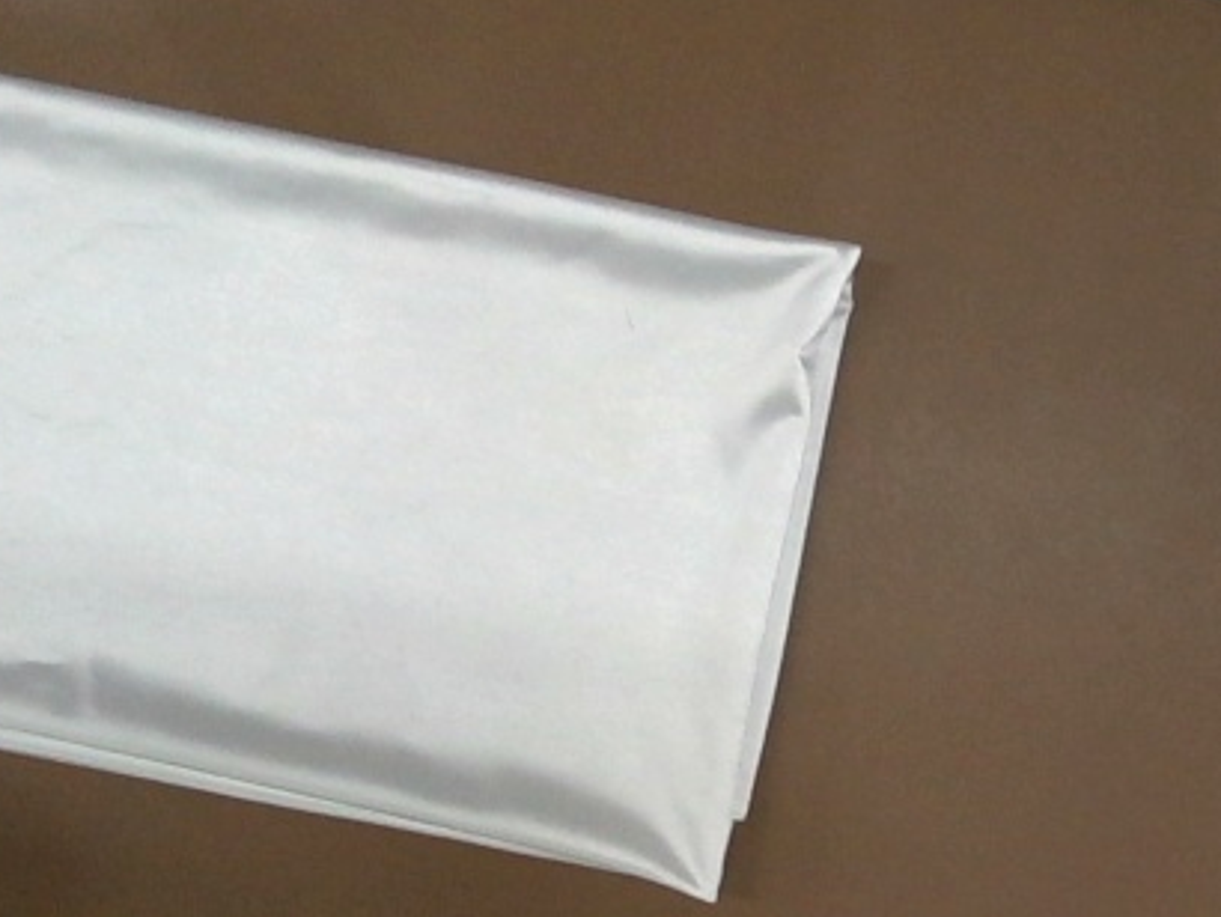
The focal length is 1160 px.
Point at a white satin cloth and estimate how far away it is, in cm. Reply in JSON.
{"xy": [266, 465], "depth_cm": 61.3}
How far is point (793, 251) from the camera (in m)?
0.607
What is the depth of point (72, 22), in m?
0.619
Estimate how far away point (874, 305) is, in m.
0.619
